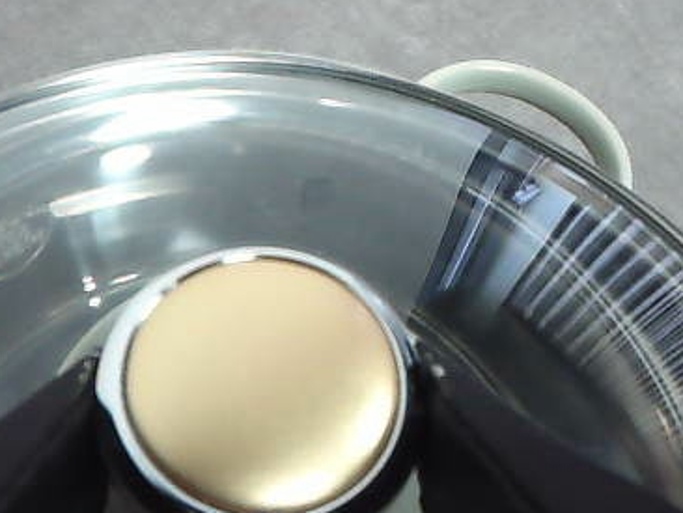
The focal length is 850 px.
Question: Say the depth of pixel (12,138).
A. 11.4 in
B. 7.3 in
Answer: B

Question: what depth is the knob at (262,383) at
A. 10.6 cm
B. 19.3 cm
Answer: A

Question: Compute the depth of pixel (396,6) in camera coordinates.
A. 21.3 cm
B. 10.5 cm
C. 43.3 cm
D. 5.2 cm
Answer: C

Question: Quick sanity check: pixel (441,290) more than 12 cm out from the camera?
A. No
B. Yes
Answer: B

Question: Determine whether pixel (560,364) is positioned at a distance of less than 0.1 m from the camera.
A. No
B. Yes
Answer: A

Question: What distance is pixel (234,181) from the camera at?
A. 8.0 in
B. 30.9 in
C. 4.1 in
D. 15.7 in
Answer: A

